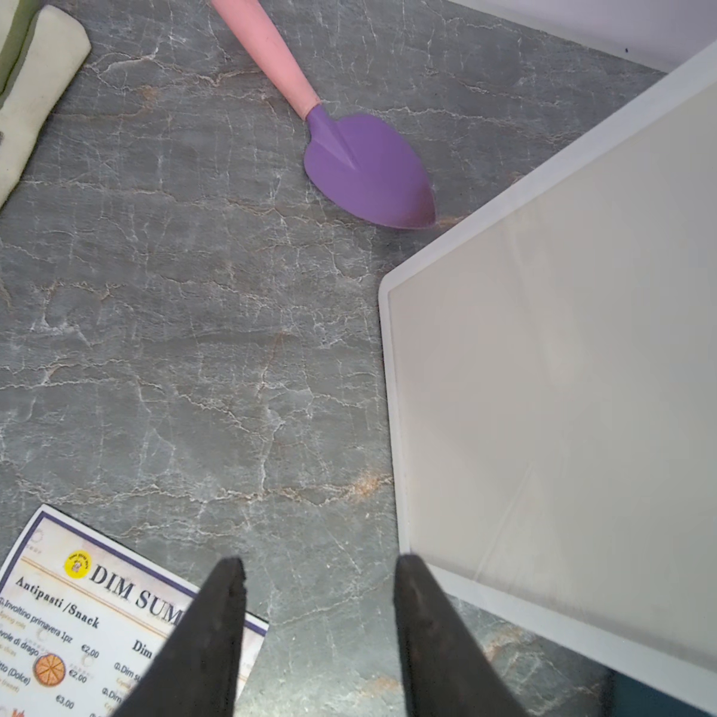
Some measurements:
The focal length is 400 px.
Question: how far forward must the claw go to be level with the purple trowel @ 367,168
Options: 0.349 metres | 0.241 metres | 0.506 metres | 0.734 metres
Answer: 0.241 metres

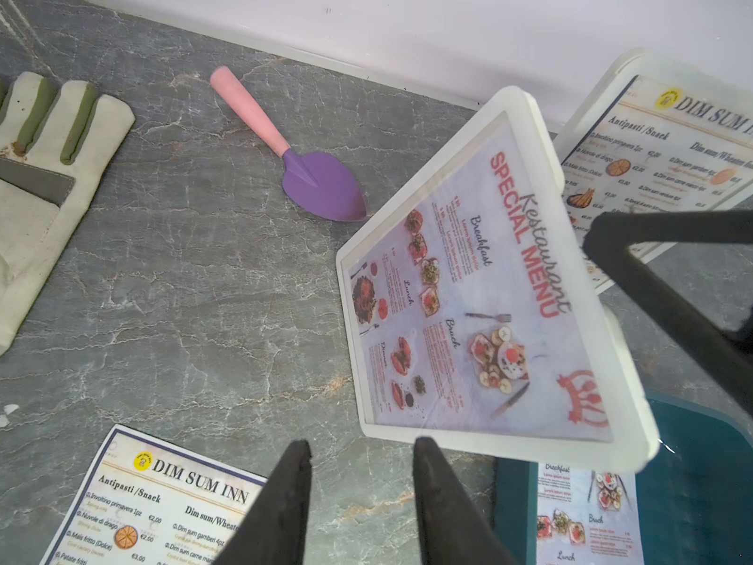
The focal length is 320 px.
Question: how far forward must the claw go to be level with the white DIM SUM INN sheet @ 682,147
Options: 0.181 metres | 0.343 metres
Answer: 0.181 metres

